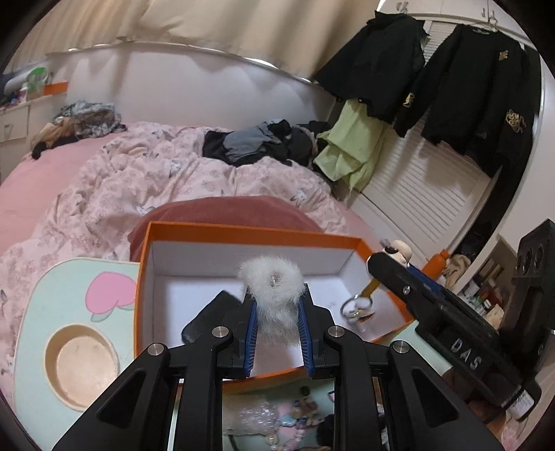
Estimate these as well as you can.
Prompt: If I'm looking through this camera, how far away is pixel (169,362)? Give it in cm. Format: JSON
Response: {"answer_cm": 6.1}

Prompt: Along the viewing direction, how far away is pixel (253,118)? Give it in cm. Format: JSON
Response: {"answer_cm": 121.6}

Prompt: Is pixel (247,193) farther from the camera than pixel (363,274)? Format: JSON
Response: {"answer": true}

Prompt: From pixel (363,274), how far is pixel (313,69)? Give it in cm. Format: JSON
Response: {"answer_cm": 137.1}

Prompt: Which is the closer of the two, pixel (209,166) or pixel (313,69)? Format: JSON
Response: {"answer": "pixel (209,166)"}

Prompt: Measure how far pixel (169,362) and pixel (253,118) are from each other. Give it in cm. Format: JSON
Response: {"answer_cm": 140.9}

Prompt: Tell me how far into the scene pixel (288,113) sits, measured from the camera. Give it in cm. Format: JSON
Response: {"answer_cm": 126.2}

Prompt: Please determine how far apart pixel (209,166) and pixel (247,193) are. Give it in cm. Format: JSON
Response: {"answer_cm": 14.7}

